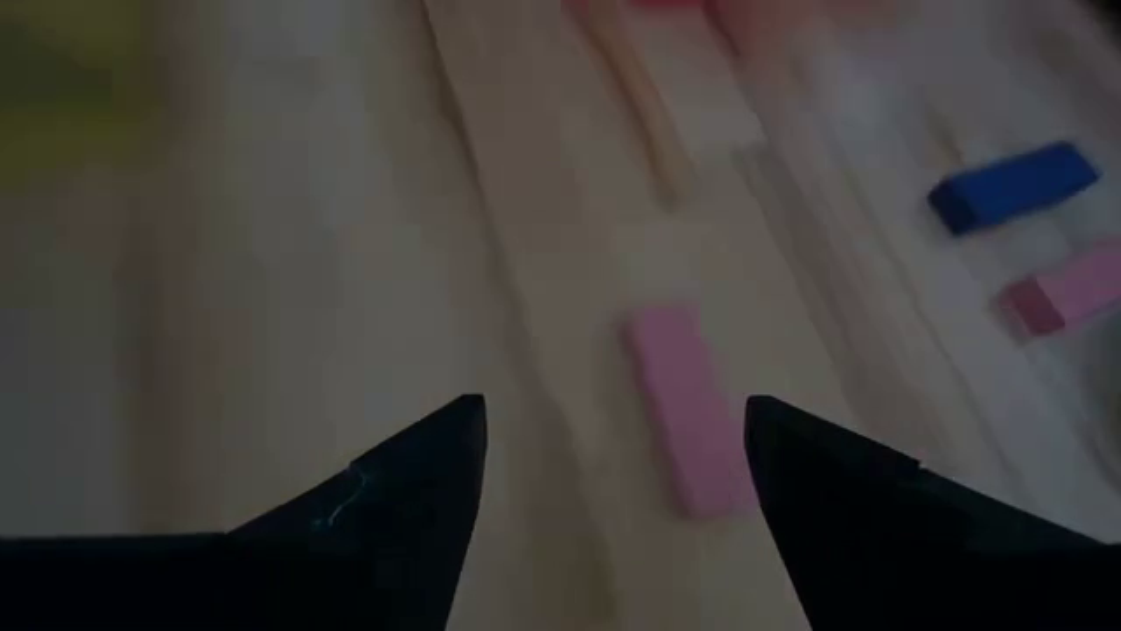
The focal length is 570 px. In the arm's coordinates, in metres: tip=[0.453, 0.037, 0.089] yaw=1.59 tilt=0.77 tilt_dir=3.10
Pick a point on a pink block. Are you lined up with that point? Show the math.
Pink block: at (675, 430)
Spot straight below the gripper: (578, 482)
Gap right in the image ≈ 0.035 m
Gap up in the image ≈ 0.019 m
Image right, in the arm's axes = (cos(yaw), sin(yaw)) = (cos(1.59), sin(1.59)) = (-0.019, 1.000)
Image up, in the arm's axes = (-sin(yaw), cos(yaw)) = (-1.000, -0.019)
Move = gap right × image right + gap up × image up = 0.035 × (-0.019, 1.000) + 0.019 × (-1.000, -0.019) = (-0.020, 0.035) m
Target = tip + move = (0.453, 0.037) + (-0.020, 0.035) = (0.433, 0.072) m
Distance to move = √((-0.020)² + 0.035²) = 0.040 m
Lined up (within 0.02 m)? 0.040 ≥ 0.02, so no
